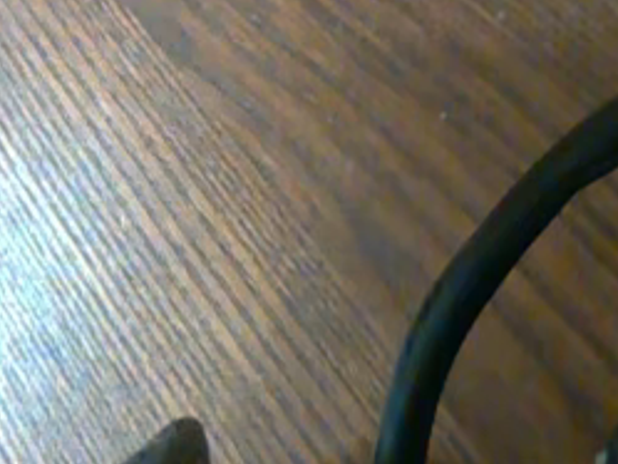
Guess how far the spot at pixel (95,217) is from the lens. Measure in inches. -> 5.1 in
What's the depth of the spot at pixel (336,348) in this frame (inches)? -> 4.5 in
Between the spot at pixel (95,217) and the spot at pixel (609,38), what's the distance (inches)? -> 3.3 in
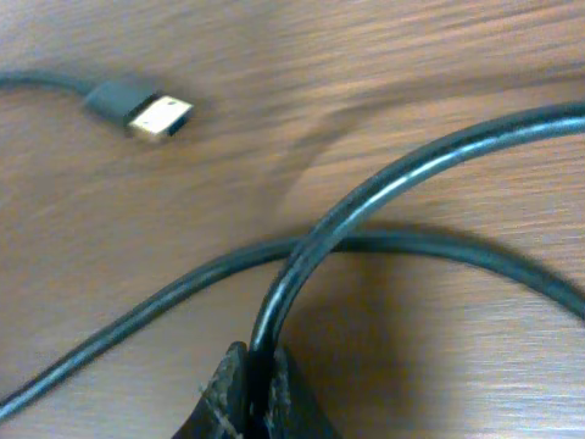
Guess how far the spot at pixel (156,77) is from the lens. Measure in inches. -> 5.0 in
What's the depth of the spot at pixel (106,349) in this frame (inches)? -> 4.4 in
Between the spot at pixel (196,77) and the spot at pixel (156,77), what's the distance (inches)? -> 0.6 in
